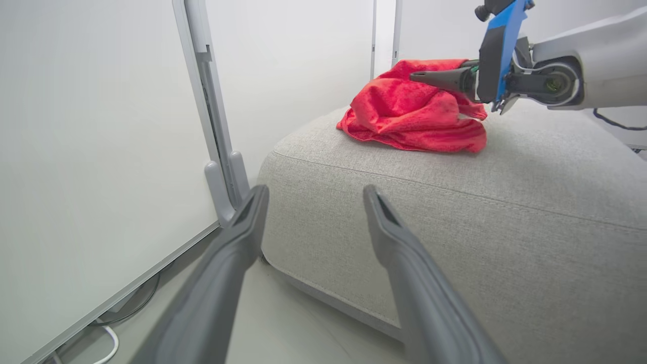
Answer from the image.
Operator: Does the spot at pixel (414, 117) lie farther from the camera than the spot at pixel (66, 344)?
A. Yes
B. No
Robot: B
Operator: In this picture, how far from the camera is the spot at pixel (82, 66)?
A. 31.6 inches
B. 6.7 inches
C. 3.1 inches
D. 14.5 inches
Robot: D
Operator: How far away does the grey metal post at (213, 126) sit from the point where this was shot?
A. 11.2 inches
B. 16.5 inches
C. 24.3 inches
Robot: C
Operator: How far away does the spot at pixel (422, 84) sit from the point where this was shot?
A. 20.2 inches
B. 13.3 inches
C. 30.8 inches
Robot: B
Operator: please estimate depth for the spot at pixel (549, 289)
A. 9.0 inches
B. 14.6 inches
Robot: A
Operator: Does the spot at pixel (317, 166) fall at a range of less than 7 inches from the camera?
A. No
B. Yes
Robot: A
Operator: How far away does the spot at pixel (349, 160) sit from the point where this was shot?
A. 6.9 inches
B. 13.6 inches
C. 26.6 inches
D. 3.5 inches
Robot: B
